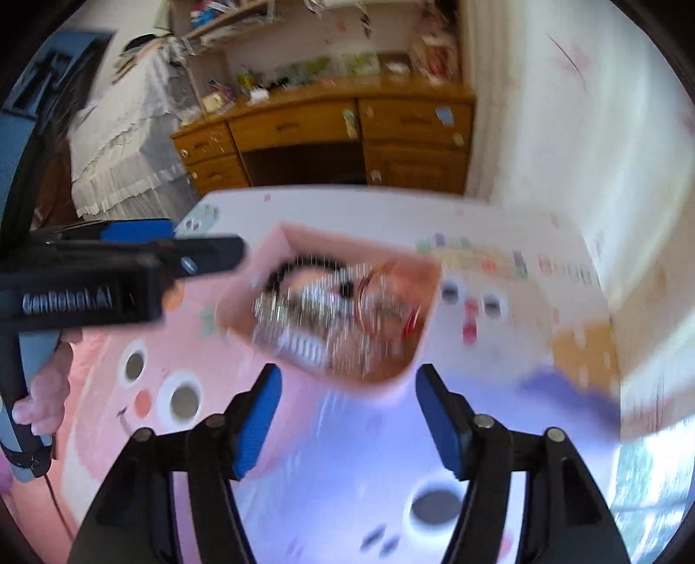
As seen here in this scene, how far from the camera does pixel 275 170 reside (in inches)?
41.58

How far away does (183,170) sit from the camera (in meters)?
1.01

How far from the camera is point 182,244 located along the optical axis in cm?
9.2

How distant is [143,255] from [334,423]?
0.18m

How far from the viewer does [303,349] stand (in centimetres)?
17.9

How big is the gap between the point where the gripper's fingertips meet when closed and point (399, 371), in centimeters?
9.2

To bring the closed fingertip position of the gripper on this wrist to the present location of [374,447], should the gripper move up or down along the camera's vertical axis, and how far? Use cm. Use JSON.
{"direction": "down", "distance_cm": 7.6}

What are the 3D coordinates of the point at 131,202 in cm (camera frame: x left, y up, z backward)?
(121.7, 54.3, -104.4)

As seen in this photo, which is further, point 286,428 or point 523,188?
point 523,188

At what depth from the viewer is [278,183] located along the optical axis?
1.11m

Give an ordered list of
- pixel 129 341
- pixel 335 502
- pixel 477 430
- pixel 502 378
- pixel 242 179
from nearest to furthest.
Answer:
pixel 477 430
pixel 335 502
pixel 502 378
pixel 129 341
pixel 242 179

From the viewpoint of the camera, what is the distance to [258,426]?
0.08 meters

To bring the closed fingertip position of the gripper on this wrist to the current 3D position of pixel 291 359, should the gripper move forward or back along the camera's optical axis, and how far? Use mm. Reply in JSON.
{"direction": "forward", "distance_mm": 52}

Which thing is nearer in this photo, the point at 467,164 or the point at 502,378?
the point at 502,378

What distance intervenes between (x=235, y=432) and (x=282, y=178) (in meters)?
1.24

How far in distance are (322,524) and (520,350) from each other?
0.22 metres

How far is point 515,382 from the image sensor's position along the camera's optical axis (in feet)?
0.61

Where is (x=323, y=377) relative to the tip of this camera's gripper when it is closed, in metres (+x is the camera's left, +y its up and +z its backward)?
(0.018, -0.016, -0.043)

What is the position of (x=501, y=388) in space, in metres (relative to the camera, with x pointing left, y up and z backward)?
(-0.127, -0.075, -0.187)

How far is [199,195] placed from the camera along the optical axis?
108.9 centimetres

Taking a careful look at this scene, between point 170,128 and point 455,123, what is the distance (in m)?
1.21

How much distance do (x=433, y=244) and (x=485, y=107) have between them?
1.602 feet

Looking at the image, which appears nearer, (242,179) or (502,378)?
(502,378)

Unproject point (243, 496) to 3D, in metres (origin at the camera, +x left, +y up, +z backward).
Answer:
(0.087, -0.162, -0.161)

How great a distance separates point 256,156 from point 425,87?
2.277 ft

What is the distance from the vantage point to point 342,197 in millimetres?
364

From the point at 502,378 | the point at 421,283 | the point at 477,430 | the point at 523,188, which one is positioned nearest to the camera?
the point at 477,430
